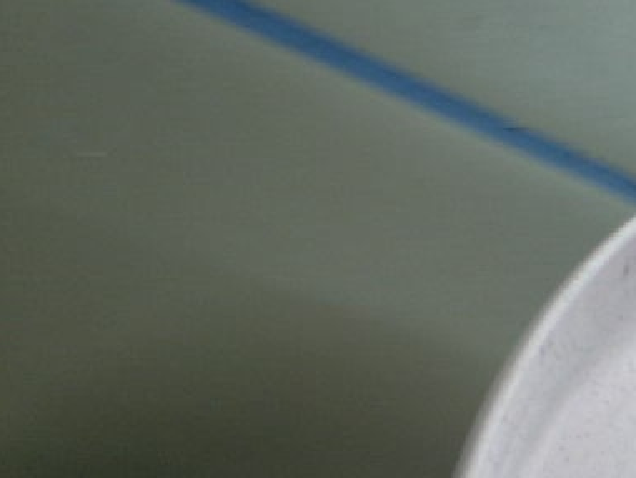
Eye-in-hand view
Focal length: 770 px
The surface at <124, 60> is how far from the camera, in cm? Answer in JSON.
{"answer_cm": 26.6}
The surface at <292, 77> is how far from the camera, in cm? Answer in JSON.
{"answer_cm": 28.1}
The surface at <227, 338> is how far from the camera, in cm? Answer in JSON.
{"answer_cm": 27.6}
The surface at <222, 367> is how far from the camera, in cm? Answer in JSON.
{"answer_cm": 27.5}
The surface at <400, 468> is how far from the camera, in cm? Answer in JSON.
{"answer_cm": 29.3}
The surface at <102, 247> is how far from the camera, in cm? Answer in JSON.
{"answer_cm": 26.5}
